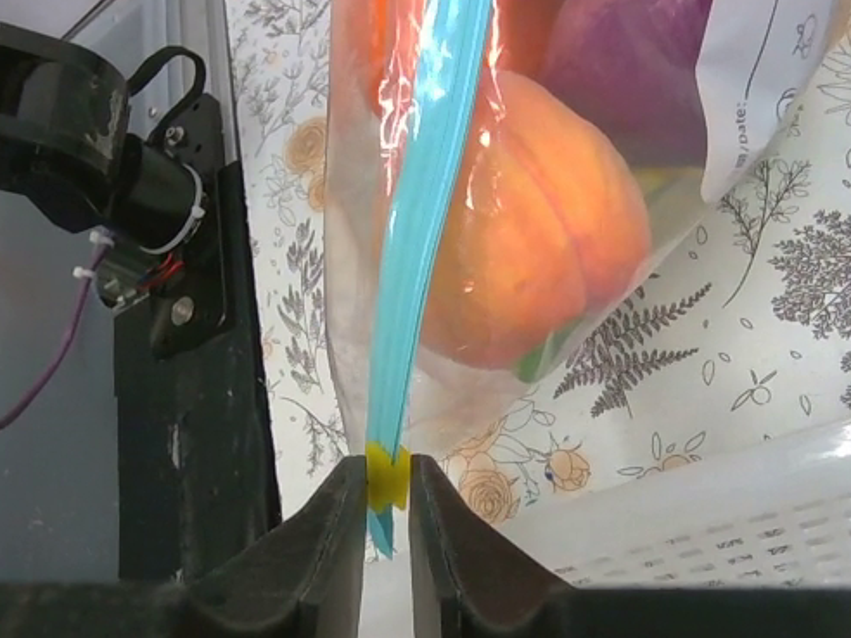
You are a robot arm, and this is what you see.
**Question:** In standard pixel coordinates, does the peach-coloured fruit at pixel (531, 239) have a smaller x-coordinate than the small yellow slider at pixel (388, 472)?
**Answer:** no

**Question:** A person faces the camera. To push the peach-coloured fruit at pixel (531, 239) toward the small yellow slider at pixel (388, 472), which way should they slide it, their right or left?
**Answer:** right

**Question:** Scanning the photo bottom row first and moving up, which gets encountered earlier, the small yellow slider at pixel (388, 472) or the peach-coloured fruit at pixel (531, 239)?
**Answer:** the small yellow slider

